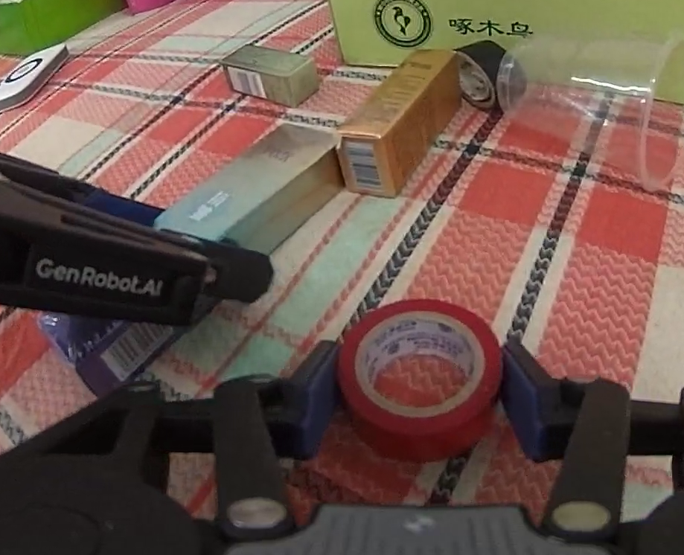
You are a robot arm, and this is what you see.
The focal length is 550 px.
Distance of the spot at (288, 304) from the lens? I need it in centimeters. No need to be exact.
approx. 20 centimeters
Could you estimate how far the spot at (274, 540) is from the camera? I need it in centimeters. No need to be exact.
approx. 6 centimeters
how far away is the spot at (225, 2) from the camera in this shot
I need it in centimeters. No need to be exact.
approx. 48 centimeters
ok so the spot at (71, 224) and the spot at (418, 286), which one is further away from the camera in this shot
the spot at (418, 286)
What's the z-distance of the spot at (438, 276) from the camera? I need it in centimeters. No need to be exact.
approx. 20 centimeters
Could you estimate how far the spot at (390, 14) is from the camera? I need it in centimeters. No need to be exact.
approx. 28 centimeters
